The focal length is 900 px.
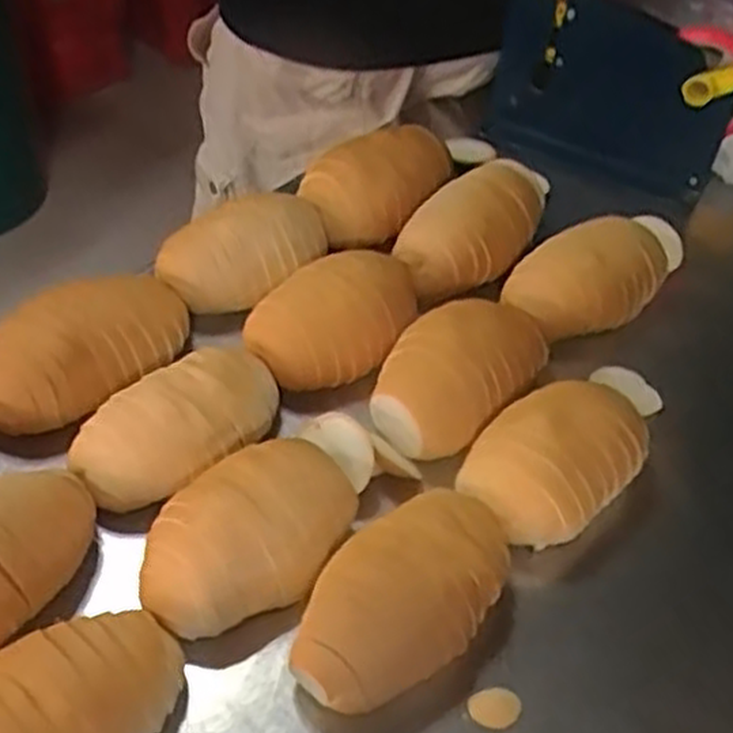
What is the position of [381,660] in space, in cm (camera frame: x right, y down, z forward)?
(0.8, 15.8, 48.4)

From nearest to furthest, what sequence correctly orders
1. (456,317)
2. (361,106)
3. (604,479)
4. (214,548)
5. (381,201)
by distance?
(214,548), (604,479), (456,317), (381,201), (361,106)

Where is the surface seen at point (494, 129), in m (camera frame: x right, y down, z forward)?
(0.120, -0.222, 0.852)

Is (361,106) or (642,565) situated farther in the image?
(361,106)

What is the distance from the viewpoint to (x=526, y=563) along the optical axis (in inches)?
22.45

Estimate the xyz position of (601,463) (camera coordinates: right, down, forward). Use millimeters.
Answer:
(145, 59, 557)

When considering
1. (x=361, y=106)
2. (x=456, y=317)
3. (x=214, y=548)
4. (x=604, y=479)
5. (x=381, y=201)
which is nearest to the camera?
(x=214, y=548)

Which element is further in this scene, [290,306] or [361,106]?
[361,106]

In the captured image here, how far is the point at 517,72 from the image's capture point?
838 mm

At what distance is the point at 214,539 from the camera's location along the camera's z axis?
501 millimetres

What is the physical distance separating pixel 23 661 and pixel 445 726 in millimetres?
228

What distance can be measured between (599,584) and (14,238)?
1.472 m

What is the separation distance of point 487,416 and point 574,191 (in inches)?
12.68

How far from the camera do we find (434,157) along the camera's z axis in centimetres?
74.3

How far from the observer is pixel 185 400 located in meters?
0.557

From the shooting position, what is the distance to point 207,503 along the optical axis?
517mm

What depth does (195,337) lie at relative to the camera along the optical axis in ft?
2.237

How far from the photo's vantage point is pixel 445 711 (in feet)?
1.655

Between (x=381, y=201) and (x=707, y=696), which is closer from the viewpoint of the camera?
(x=707, y=696)

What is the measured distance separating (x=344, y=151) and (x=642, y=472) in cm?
35.2

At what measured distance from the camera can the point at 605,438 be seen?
1.830 ft

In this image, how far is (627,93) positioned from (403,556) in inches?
19.03

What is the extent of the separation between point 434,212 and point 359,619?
1.170 feet
